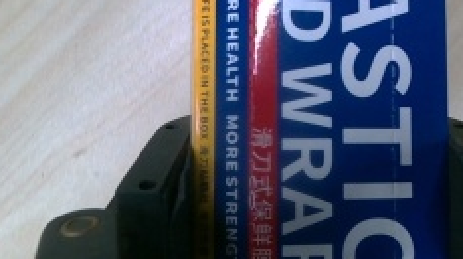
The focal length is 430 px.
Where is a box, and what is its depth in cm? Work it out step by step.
Position in the image: (321, 123)
Edge pixels: (194, 118), (446, 118)
Span in pixels = 446 - 194 = 252 px
Real span: about 5.0 cm
Distance from the camera = focal length * real span / span in pixels = 430 * 5.0 / 252 = 8.5 cm
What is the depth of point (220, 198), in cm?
8.3
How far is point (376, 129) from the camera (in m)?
0.09
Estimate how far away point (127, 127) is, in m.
0.14
